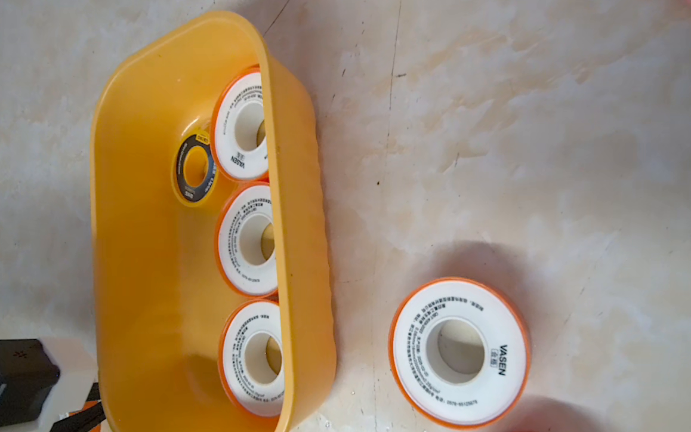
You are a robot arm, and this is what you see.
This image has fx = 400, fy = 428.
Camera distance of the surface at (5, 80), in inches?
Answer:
21.0 in.
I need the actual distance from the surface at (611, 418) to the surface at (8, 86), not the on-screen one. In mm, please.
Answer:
680 mm.
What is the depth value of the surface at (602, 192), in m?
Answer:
0.193 m.
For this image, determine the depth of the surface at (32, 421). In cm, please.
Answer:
21.5 cm.
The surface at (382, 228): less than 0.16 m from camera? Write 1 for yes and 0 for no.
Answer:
0
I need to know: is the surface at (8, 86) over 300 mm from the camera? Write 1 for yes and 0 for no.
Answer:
1
